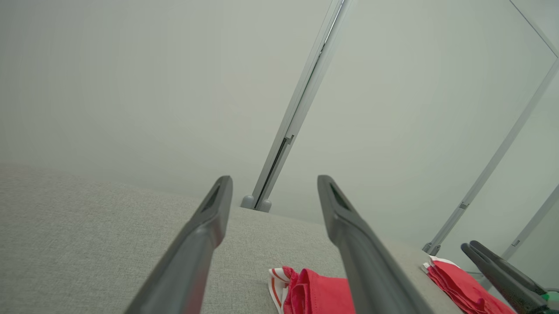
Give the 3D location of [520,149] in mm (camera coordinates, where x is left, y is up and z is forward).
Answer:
(-1204, 90, 1013)

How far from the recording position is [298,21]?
1.972 feet

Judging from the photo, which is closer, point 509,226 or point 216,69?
point 216,69

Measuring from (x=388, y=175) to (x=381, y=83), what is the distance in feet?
1.264

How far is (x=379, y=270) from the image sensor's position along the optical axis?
0.061 metres

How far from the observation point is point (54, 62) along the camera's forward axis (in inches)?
19.87

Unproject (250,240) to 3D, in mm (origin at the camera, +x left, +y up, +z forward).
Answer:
(48, -120, 353)

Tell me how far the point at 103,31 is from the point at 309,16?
538 mm

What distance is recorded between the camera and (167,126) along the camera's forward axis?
634 millimetres

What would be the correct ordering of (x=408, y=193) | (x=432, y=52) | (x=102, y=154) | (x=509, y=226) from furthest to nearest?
(x=509, y=226), (x=408, y=193), (x=432, y=52), (x=102, y=154)

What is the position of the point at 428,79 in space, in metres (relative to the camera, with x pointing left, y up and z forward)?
(-0.548, 0.325, 0.772)

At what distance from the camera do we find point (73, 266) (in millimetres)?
207

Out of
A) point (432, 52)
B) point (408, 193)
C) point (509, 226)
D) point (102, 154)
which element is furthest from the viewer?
point (509, 226)

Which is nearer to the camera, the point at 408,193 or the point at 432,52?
the point at 432,52

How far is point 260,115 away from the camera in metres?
0.687

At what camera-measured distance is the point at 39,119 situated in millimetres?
546

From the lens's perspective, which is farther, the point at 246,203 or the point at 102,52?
the point at 246,203

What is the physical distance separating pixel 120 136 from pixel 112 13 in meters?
0.314

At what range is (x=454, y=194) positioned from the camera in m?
1.059

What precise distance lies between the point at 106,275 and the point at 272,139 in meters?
0.580

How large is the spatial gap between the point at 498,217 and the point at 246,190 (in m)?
1.418

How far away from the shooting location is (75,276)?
0.198 meters

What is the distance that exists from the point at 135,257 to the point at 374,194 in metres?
0.905
